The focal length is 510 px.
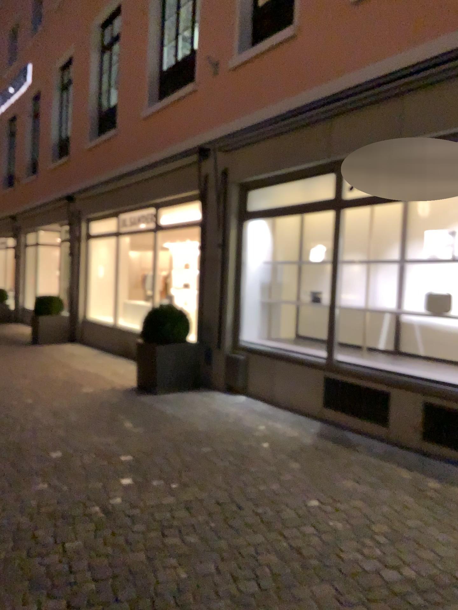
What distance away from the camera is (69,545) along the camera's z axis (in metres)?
2.59

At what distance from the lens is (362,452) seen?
4016 millimetres

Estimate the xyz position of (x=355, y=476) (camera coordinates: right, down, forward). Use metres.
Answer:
(0.87, 1.22, 3.52)

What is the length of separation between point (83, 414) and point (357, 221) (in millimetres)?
3227

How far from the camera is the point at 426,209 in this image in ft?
14.8

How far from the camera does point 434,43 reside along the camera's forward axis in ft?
12.6

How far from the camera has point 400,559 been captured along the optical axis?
8.13 feet

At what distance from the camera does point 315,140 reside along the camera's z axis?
4945 millimetres

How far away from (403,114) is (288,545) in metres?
3.32

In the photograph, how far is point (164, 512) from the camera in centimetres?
297

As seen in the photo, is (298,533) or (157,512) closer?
(298,533)

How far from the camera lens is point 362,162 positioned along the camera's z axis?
4.61 meters

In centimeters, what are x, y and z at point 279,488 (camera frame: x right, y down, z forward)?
(33, 123, 331)

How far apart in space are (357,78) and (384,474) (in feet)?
10.5

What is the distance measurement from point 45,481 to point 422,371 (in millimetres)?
3022

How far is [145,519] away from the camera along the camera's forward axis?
2881mm

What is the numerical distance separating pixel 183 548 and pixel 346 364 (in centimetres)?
263

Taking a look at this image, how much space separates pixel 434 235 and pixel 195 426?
2.71 m

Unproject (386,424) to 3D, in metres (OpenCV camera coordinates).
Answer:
(1.35, 1.07, 4.39)
